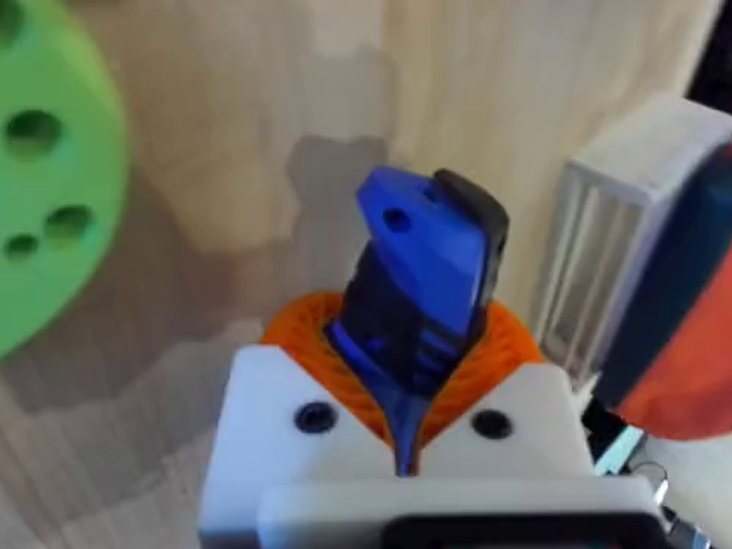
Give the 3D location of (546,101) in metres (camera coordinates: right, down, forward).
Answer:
(0.084, -0.081, 0.254)

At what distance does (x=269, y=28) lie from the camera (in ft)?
0.448

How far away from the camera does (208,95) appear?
13.5 cm

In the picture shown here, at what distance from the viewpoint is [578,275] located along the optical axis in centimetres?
35.2

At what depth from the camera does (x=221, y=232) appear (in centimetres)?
16.0

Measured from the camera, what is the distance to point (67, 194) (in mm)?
103

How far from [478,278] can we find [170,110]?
8.4 cm

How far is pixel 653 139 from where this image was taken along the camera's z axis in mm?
312

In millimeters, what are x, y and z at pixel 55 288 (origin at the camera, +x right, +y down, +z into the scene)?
(-60, 3, 111)

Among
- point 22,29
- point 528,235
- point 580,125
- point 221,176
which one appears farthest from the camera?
point 528,235

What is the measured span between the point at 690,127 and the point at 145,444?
1.078 feet

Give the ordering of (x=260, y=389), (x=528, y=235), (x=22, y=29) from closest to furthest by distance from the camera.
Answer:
(x=22, y=29)
(x=260, y=389)
(x=528, y=235)

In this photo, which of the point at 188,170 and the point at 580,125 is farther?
the point at 580,125

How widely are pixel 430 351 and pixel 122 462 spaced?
109mm

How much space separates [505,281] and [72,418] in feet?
0.802

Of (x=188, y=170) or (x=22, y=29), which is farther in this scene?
(x=188, y=170)

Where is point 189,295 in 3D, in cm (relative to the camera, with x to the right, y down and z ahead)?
(-5.1, 0.6, 16.5)

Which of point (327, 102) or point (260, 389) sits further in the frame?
point (327, 102)

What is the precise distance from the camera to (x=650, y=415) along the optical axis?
1.293 feet

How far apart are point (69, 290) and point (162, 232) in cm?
3.6

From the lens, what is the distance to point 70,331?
14.3cm

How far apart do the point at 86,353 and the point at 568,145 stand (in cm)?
25.1

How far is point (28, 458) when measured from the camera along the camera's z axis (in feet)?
0.511
